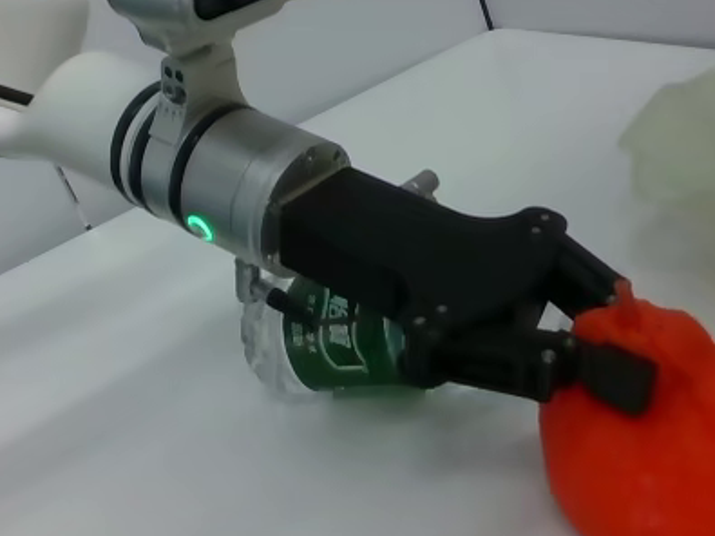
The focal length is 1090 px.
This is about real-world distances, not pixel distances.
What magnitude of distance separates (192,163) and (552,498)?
0.615 feet

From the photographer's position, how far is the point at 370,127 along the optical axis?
888 mm

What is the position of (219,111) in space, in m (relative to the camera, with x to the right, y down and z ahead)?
(-0.054, -0.062, 0.431)

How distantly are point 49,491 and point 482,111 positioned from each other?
43.4cm

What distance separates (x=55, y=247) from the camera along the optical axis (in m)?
0.898

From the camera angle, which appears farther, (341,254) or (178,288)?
(178,288)

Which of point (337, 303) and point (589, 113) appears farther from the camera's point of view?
point (589, 113)

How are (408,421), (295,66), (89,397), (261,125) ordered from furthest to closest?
(295,66)
(89,397)
(408,421)
(261,125)

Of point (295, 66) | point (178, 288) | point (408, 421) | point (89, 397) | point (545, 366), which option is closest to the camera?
point (545, 366)

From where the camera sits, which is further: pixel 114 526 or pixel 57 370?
pixel 57 370

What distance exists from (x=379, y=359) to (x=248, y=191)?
0.383ft

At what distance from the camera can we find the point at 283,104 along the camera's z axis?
0.961m

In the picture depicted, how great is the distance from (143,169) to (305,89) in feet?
1.760

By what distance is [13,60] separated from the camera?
1.598ft

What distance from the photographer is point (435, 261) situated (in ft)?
1.262

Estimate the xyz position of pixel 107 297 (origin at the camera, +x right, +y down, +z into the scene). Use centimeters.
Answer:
(-17.3, 2.1, 75.7)

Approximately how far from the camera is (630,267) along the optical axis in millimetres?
547

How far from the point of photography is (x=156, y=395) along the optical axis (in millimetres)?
603

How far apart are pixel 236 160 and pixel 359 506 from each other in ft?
0.495

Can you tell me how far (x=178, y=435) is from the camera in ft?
1.825

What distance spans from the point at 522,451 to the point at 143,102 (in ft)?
0.688

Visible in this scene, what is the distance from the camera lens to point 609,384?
0.358 m

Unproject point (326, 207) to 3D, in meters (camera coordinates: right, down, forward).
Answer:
(-0.011, -0.023, 0.405)
